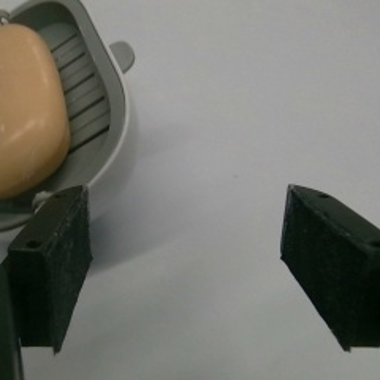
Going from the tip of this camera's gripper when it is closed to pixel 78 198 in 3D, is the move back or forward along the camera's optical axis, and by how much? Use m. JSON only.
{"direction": "back", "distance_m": 0.025}

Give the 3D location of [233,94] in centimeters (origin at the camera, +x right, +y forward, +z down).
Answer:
(2.8, 23.6, -6.4)

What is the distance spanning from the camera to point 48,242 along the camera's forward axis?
0.222 ft

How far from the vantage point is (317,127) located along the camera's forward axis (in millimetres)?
229

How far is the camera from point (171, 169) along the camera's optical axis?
0.194 meters

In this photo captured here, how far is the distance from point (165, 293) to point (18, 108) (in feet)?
0.329

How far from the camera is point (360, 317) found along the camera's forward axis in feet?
0.244

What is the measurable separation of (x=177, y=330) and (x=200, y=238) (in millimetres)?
46

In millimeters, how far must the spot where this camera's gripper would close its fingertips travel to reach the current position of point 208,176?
84

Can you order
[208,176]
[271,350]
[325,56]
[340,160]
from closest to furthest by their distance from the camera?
[271,350]
[208,176]
[340,160]
[325,56]

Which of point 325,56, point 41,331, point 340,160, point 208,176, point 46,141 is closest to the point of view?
point 41,331

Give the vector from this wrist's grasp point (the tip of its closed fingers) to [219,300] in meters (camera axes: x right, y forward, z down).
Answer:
(0.016, 0.044, 0.042)

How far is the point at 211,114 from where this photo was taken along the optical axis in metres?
0.222

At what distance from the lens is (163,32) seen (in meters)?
0.265

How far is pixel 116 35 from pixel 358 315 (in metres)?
0.247

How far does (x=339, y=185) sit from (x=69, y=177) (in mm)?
150

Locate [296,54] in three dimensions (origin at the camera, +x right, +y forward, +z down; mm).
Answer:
(80, 271, -103)

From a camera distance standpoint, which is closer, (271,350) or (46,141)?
(46,141)

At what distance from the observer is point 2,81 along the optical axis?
131 millimetres

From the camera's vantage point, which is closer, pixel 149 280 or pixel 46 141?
pixel 46 141

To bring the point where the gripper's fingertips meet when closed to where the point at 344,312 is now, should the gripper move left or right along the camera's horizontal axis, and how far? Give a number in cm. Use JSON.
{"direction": "right", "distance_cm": 3.7}

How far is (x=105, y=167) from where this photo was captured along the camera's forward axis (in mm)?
131

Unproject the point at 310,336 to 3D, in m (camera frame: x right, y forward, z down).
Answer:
(0.052, 0.156, 0.064)

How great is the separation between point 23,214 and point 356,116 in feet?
0.711

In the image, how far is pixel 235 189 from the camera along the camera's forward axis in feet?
0.633

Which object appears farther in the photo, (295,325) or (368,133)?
(368,133)
